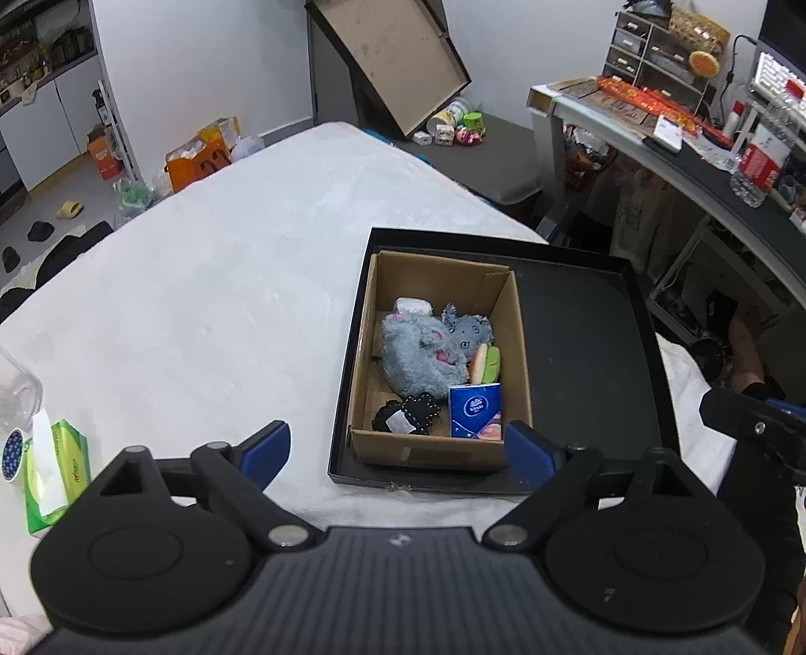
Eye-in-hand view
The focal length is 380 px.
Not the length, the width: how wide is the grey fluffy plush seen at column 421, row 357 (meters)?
0.082 m.

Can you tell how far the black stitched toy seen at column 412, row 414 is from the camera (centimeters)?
33.9 cm.

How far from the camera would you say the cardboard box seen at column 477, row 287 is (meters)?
0.395 m.

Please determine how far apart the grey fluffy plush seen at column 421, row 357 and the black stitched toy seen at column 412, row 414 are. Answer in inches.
2.1 in.

